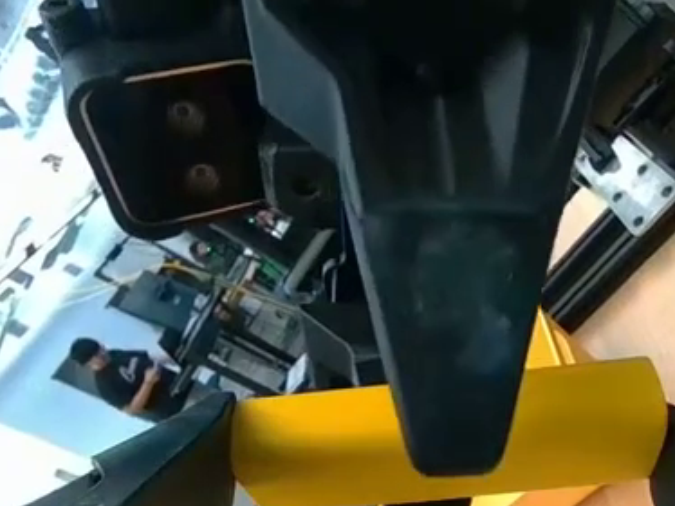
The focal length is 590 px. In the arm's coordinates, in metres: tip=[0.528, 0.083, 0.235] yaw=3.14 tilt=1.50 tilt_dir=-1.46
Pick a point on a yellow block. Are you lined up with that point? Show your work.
Yellow block: pixel (578, 432)
Where the gripper would land if lowered vertically: (455, 431)
Gap right in the image ≈ 0.015 m
Gap up in the image ≈ -0.006 m
Image right, in the arm's axes = (cos(yaw), sin(yaw)) = (cos(3.14), sin(3.14)) = (-1.000, 0.002)
Image up, in the arm's axes = (-sin(yaw), cos(yaw)) = (-0.002, -1.000)
Move = gap right × image right + gap up × image up = 0.015 × (-1.000, 0.002) + (-0.006) × (-0.002, -1.000) = (-0.015, 0.006) m
New position = tip + move = (0.528, 0.083) + (-0.015, 0.006) = (0.513, 0.089) m
Distance to move = √((-0.015)² + 0.006²) = 0.016 m
Lined up (within 0.02 m)? 0.016 < 0.02, so yes
